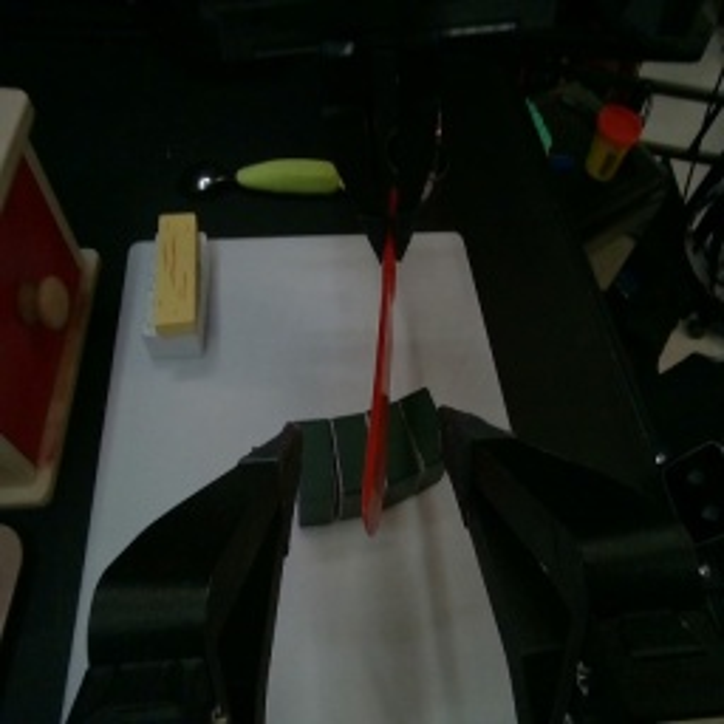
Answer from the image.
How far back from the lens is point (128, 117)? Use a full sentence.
The z-distance from the camera to point (128, 117) is 444 millimeters.
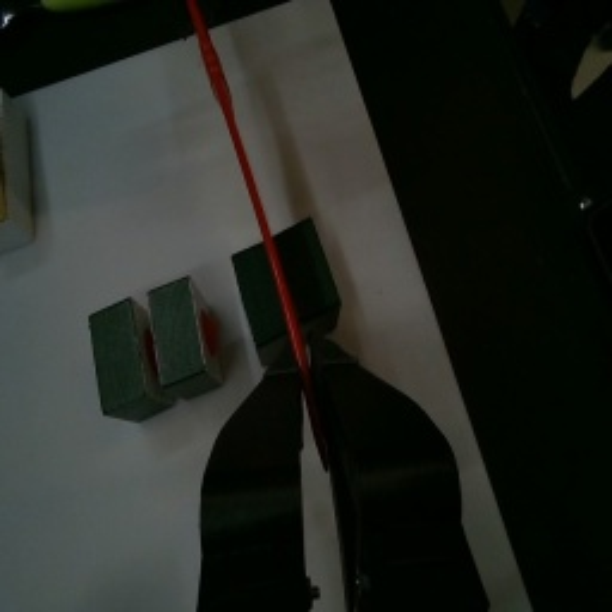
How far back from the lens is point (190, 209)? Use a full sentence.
The z-distance from the camera to point (190, 209) is 232 millimeters.
